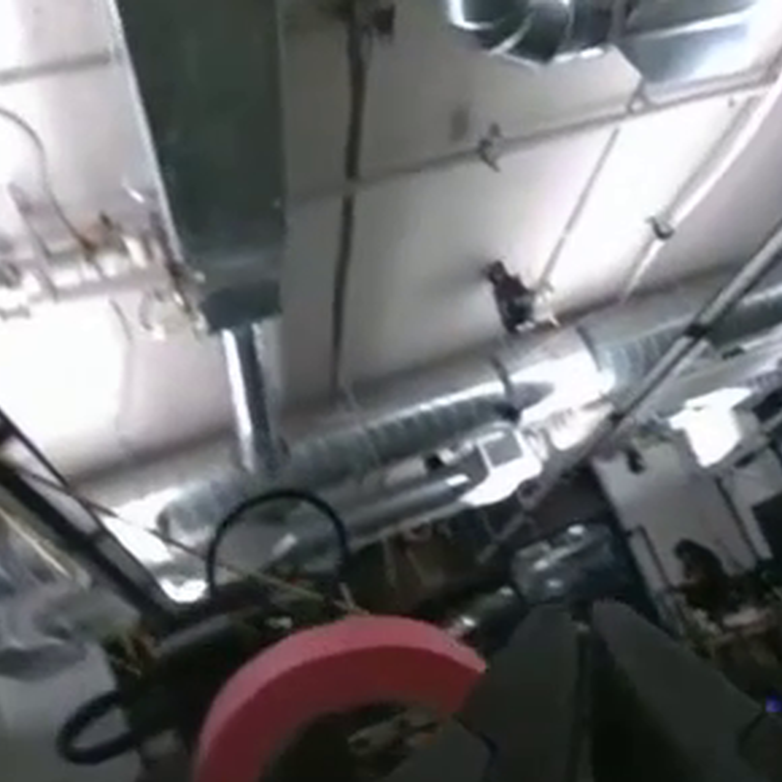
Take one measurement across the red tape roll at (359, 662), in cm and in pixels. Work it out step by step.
Real span ≈ 9.5 cm
Edges: (194, 764), (447, 636)
Apparent span = sqrt((447 - 194)^2 + (764 - 636)^2) = 284 px
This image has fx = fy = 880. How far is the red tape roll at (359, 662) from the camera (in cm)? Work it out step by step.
Depth = focal length * real span / apparent span = 880 * 9.5 / 284 = 29.4 cm
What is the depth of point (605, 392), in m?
5.135
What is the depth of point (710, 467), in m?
5.392
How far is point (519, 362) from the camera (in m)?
4.887
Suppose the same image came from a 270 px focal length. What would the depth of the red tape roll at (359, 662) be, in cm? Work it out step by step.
Depth = focal length * real span / apparent span = 270 * 9.5 / 284 = 9.0 cm
